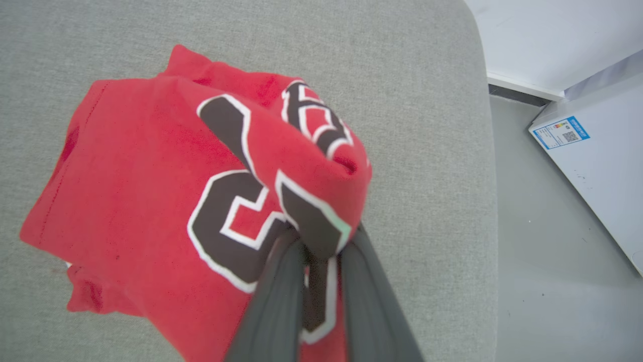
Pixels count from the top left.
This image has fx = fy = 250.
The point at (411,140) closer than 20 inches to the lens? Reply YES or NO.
YES
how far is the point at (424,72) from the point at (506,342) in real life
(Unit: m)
About 0.794 meters
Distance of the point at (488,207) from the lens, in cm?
About 23.4 centimeters
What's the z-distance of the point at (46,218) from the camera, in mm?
About 153 millimeters
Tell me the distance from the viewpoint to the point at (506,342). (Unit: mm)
About 646 millimeters
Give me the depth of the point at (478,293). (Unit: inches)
About 8.4 inches
